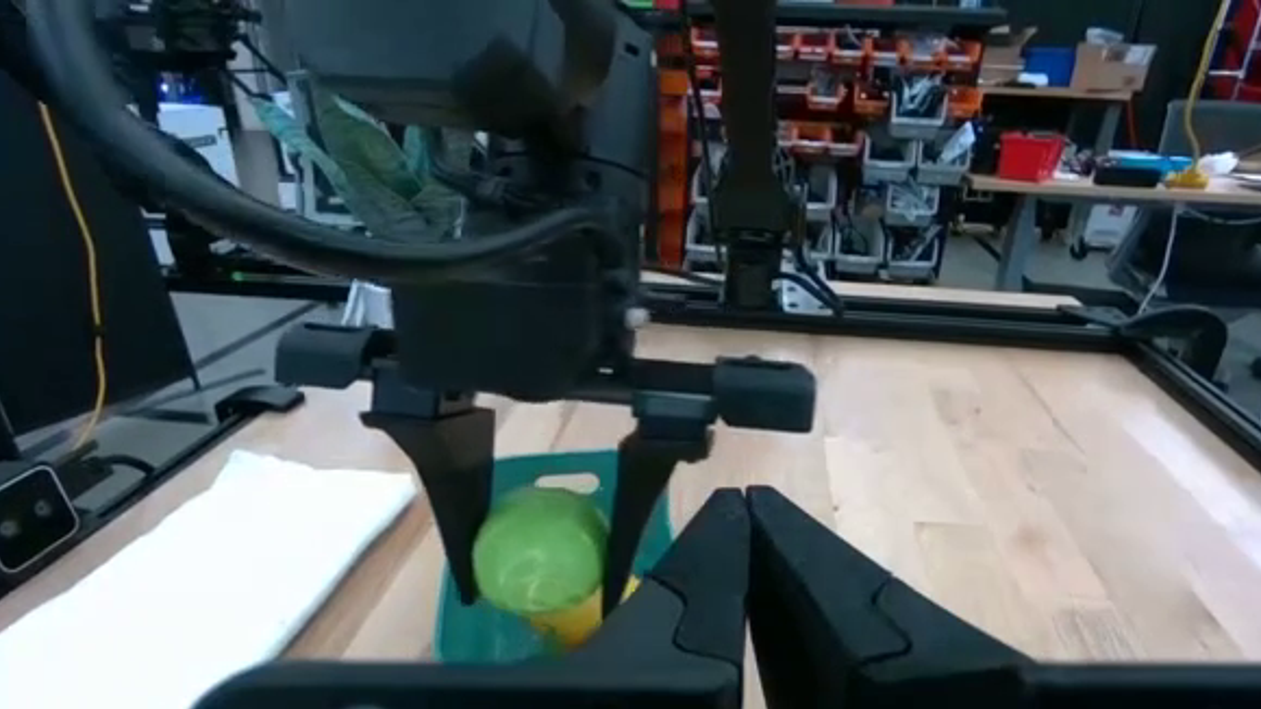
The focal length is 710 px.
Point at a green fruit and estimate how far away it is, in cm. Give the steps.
Position in the image: (542, 540)
Edge pixels: (475, 551), (603, 551)
Size in pixels = 603 - 475 = 128 px
True size ≈ 4.6 cm
Depth = focal length * true size / size in pixels = 710 * 4.6 / 128 = 25.5 cm
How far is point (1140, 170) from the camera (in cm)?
223.5
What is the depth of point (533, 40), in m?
0.171
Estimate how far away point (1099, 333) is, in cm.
68.7
